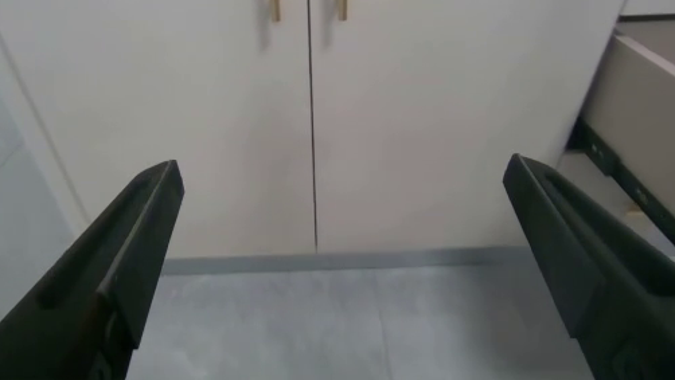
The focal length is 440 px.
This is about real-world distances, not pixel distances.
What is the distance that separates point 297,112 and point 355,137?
0.306 feet

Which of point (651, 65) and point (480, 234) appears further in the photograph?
point (480, 234)

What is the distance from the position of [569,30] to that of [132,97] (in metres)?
0.56

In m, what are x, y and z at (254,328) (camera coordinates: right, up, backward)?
(-0.154, -0.256, -0.794)

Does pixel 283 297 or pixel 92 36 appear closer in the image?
pixel 92 36

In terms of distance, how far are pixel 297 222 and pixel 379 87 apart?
0.27m

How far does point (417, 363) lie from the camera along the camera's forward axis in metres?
0.75

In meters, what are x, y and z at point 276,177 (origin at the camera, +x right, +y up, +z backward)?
(-0.096, 0.018, -0.671)

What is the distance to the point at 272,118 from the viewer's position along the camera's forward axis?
0.60 m

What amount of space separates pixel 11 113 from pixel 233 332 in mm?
498

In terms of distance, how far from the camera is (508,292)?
2.829ft

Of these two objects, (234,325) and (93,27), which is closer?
(93,27)

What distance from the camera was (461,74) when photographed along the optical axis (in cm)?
57.9

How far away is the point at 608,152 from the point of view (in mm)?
596

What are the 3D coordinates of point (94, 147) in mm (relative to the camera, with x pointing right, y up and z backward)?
(-351, 62, -607)

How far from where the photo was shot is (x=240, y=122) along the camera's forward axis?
0.60 m

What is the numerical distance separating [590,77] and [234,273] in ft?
2.30

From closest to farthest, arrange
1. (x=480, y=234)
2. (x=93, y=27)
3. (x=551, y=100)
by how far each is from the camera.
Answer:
1. (x=93, y=27)
2. (x=551, y=100)
3. (x=480, y=234)

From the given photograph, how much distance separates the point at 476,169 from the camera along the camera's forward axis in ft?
2.26

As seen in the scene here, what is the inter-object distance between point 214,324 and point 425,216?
434 millimetres

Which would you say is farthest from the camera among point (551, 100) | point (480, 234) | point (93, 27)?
point (480, 234)

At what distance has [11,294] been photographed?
1.819ft

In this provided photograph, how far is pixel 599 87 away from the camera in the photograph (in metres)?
0.61
